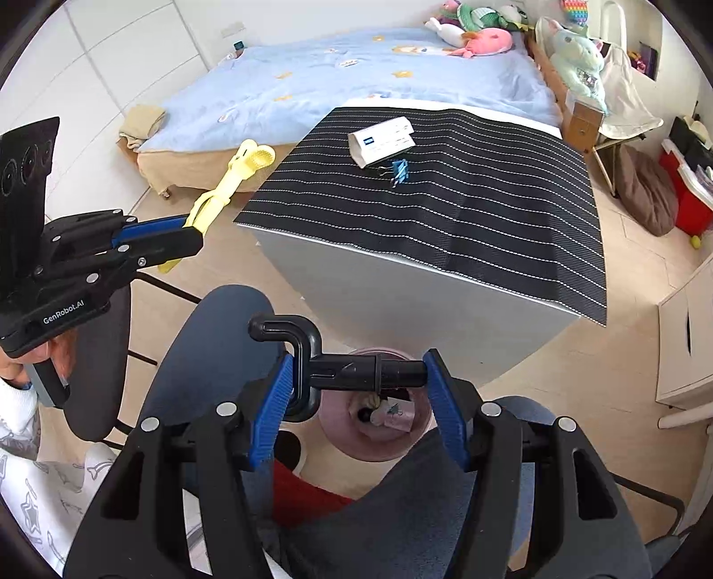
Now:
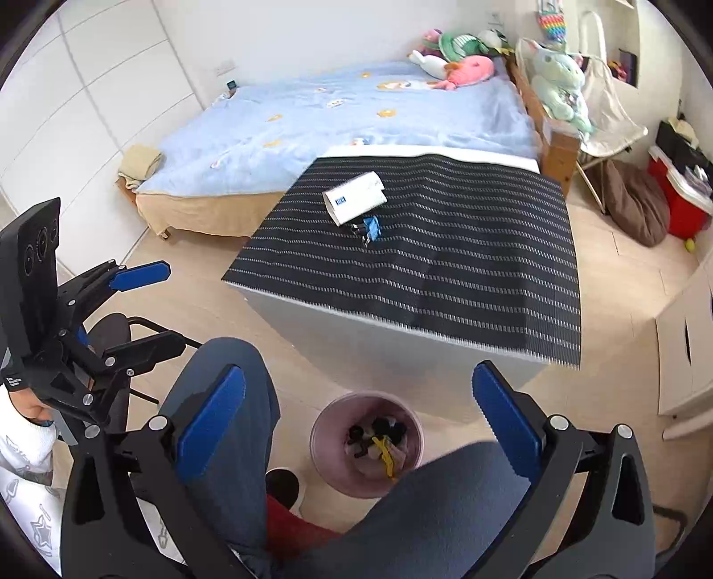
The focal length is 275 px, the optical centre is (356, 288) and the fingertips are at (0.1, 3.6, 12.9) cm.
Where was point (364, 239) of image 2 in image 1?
[392, 181]
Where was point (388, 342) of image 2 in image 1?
[415, 287]
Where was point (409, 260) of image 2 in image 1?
[439, 204]
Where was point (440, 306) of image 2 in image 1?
[473, 250]
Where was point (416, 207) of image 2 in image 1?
[444, 155]
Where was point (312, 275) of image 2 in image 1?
[336, 214]
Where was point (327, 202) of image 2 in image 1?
[353, 143]
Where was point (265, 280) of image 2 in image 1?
[283, 220]
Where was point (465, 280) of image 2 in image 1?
[497, 228]
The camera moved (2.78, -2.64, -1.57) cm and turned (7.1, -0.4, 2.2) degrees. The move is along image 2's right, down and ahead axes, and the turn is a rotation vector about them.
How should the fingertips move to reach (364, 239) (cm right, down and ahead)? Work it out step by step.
In image 1: (392, 181)
Lens distortion: small
Without the rotation = (392, 181) rotated by (-7.1, 0.4, -2.2) degrees = (389, 217)
Disparity in x = 389 - 364 = 25 px
Pixels from centre = 389 - 356 = 33 px
Depth = (focal length × move right - pixels from centre × move ahead) / disparity = (275 × 2.78 - 33 × (-1.57)) / 25 = (764.5 - (-51.81)) / 25 = 816.31 / 25 = 32.7 cm
Right of the camera ≈ 1.0 cm
Down from the camera ≈ -6.0 cm
From the fingertips = (right, down, depth) - fingertips = (1.0, -6.0, 32.7) - (0.1, 3.6, 12.9) = (0.9, -9.6, 19.8) cm
Between the fingers? no
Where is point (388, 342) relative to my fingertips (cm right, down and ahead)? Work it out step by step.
In image 1: (415, 287)
Lens distortion: small
Without the rotation = (415, 287) rotated by (-7.1, 0.4, -2.2) degrees = (418, 319)
Disparity in x = 418 - 388 = 30 px
Pixels from centre = 418 - 356 = 62 px
Depth = (focal length × move right - pixels from centre × move ahead) / disparity = (275 × 2.78 - 62 × (-1.57)) / 30 = (764.5 - (-97.34)) / 30 = 861.84 / 30 = 28.7 cm
Right of the camera = (x - centre x) × depth / focal length = (388 - 356) × 28.7 / 275 = 3.3 cm
Down from the camera = (y - centre y) × depth / focal length = (342 - 288) × 28.7 / 275 = 5.6 cm
From the fingertips = (right, down, depth) - fingertips = (3.3, 5.6, 28.7) - (0.1, 3.6, 12.9) = (3.2, 2.0, 15.8) cm
Between the fingers? no
